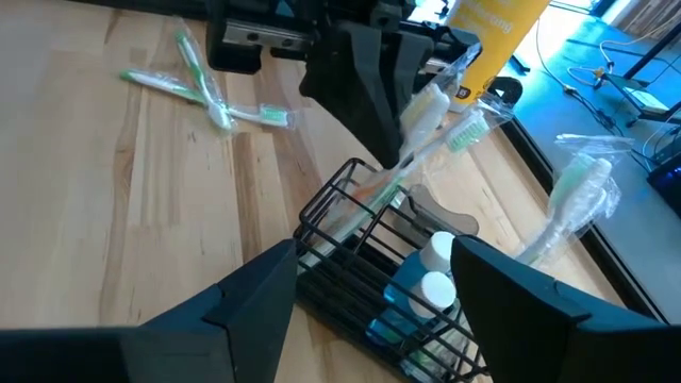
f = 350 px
The distance from the camera to the jar at (492, 22) comes out to 0.42 metres.
The distance from the camera to point (238, 35) comes out to 0.18 metres.
The distance from the camera to point (551, 272) comes out to 0.38 metres.
The distance from the camera to point (368, 187) comes out to 0.23 metres.
The distance from the camera to point (520, 168) comes out to 0.48 metres.
